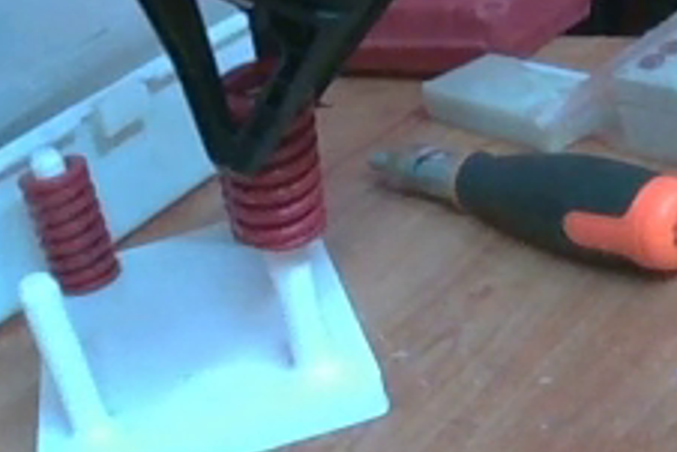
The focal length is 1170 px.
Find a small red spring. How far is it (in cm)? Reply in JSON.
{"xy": [61, 196], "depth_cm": 47.4}
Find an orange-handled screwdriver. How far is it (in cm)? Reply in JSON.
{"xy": [588, 208], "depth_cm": 42.7}
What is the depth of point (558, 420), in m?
0.373
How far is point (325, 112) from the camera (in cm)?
65.5
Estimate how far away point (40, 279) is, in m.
0.372
